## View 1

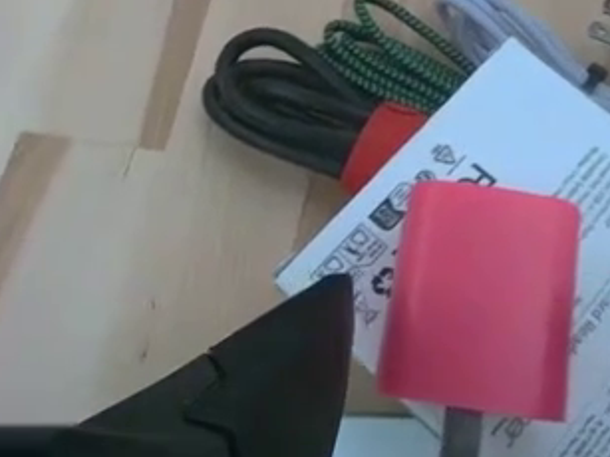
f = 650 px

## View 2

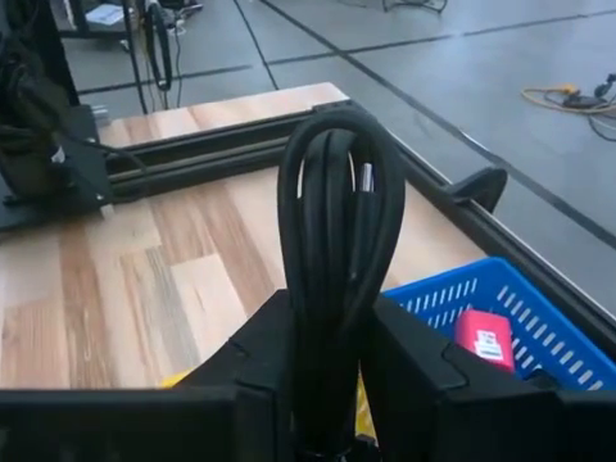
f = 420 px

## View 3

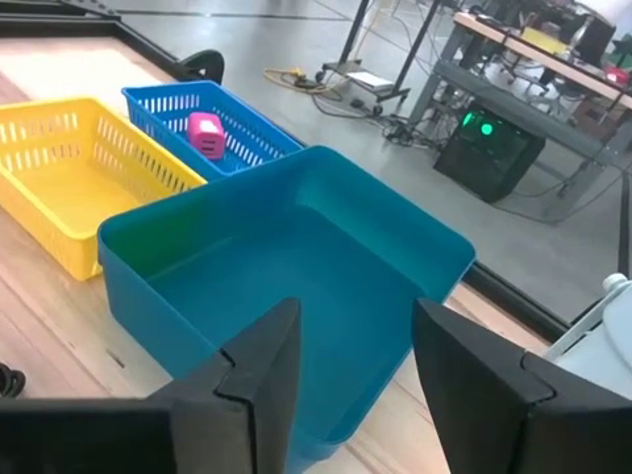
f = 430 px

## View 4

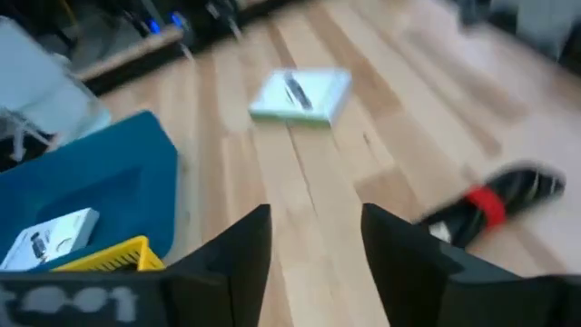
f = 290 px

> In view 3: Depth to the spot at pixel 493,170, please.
Depth: 268.4 cm.
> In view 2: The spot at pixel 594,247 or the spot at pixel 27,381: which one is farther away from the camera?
That would be the spot at pixel 594,247.
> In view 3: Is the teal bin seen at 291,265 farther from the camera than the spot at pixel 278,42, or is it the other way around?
The spot at pixel 278,42 is farther.
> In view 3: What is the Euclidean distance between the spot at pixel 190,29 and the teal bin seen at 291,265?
Looks like 343.9 cm.
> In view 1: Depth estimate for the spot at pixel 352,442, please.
Roughly 15.6 cm from the viewpoint.
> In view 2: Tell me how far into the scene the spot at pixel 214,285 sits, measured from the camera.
I'd say 34.6 cm.
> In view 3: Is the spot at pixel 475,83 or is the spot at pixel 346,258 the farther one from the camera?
The spot at pixel 475,83 is the more distant one.
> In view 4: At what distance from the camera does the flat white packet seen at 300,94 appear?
It's roughly 37.7 cm from the lens.
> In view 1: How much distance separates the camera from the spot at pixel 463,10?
Roughly 18.3 cm.
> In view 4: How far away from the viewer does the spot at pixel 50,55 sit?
I'd estimate 45.5 cm.
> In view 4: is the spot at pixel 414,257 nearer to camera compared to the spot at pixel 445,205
Yes.
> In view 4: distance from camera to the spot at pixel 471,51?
I'd estimate 35.1 cm.
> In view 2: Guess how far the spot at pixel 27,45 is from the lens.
Estimated at 32.5 cm.
